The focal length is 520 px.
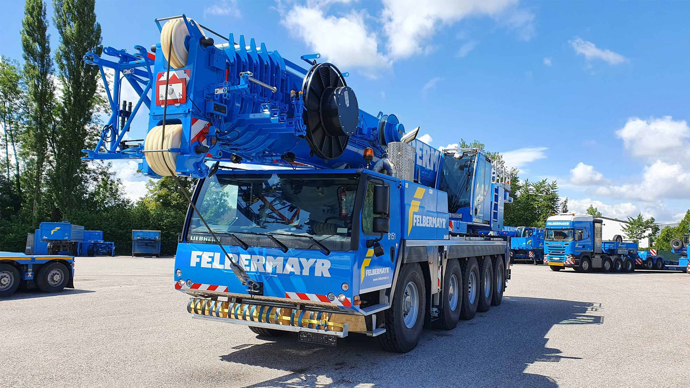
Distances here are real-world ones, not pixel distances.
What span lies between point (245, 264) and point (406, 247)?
2.13 meters

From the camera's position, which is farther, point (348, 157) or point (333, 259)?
point (348, 157)

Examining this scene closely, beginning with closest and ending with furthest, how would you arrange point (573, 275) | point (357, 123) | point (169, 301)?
point (357, 123) → point (169, 301) → point (573, 275)

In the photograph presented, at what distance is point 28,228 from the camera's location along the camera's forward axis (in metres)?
33.9

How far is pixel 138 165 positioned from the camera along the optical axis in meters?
5.59

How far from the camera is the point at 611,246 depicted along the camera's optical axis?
30188 millimetres

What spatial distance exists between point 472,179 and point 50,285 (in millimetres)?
10724

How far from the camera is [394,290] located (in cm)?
654

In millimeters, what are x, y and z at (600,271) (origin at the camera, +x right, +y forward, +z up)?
(15123, 30656, -4590)

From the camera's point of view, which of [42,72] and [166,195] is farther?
[166,195]

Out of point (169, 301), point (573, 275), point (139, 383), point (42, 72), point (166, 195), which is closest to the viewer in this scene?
point (139, 383)

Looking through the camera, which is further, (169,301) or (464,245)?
(169,301)

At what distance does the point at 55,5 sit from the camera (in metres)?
35.7

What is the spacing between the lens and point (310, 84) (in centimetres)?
605

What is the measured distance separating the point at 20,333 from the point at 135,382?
3.65m

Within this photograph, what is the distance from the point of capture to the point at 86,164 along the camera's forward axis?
37.6 meters

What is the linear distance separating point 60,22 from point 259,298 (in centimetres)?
3732

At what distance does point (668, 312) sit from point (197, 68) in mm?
12005

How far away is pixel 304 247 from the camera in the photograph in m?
5.79

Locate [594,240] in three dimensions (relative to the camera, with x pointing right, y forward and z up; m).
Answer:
(14.01, 29.08, -2.59)

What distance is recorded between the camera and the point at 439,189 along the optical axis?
10.8 meters

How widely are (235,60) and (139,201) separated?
4369 cm

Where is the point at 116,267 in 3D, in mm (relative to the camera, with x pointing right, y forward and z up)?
(-10108, 22906, -3263)
